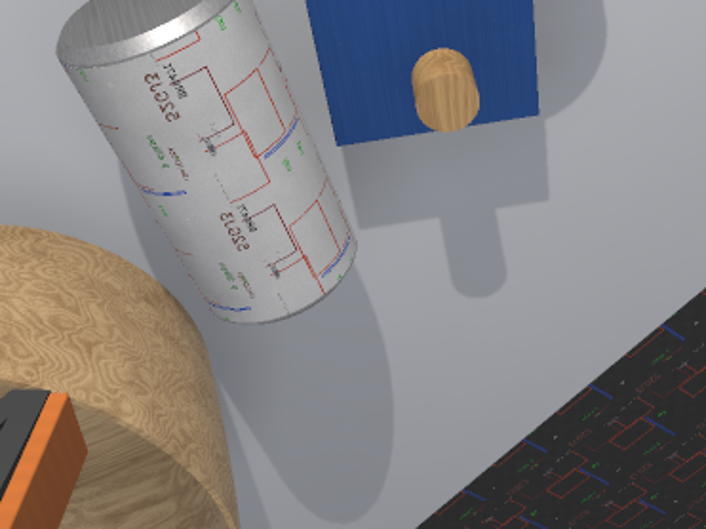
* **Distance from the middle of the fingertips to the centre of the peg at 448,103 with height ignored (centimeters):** 9.1
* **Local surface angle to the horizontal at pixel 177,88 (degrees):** 13
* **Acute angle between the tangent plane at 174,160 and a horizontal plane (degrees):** 10
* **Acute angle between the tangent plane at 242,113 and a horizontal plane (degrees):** 39
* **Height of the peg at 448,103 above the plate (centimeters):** 2.1
